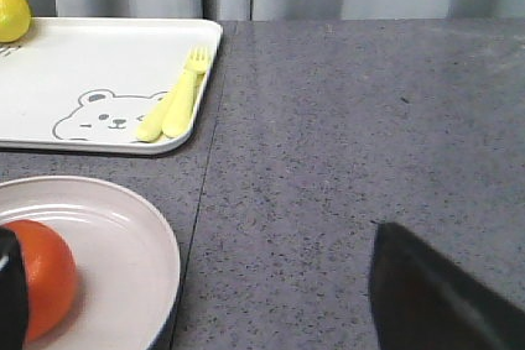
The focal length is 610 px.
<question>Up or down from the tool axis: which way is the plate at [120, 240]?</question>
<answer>Down.</answer>
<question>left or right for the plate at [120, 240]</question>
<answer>Left.</answer>
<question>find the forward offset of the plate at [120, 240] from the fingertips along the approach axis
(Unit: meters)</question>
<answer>About 0.254 m.</answer>
